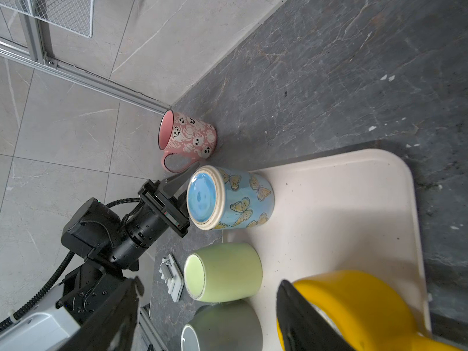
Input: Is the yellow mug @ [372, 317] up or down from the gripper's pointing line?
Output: down
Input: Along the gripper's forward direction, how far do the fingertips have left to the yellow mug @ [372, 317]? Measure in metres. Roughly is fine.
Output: 0.02 metres
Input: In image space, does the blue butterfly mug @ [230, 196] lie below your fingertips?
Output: no
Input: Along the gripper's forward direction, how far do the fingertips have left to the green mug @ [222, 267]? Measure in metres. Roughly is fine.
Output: 0.13 metres
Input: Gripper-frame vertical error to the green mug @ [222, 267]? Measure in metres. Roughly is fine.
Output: down by 0.14 metres
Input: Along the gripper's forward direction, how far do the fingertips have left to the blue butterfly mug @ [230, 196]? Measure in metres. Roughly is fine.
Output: 0.16 metres
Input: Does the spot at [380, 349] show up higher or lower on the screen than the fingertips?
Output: lower
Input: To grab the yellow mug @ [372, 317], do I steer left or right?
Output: right
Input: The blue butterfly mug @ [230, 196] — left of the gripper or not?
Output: no
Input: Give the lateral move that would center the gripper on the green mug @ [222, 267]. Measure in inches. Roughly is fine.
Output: right by 1 inch
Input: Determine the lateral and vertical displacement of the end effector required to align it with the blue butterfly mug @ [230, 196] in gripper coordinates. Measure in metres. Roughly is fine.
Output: right by 0.03 metres, down by 0.05 metres
